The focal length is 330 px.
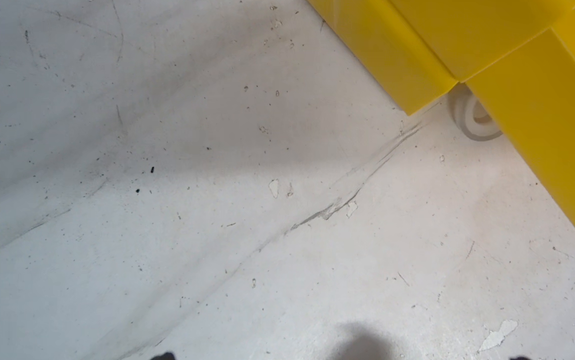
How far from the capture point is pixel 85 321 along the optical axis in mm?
237

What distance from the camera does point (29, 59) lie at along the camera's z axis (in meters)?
0.25

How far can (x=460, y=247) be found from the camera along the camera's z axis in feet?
0.76

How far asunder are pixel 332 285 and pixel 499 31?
17.7 centimetres

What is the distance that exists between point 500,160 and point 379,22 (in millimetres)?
144

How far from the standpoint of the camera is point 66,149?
24.3 cm

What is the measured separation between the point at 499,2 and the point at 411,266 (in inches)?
6.87

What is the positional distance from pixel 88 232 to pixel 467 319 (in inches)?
10.43

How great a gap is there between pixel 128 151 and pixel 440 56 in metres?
0.20

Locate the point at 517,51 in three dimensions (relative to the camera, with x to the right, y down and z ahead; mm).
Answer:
(86, -45, 113)

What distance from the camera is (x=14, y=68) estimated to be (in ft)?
0.81

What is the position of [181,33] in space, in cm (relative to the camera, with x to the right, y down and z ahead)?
(-6.8, -9.2, 24.4)

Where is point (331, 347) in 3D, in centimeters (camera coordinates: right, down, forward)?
(3.2, 10.9, 23.1)

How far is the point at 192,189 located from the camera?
23.9 cm

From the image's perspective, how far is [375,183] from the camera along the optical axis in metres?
0.24

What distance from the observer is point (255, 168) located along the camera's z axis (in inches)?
9.39

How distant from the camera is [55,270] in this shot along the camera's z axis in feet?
0.79

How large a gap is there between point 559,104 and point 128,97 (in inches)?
9.57
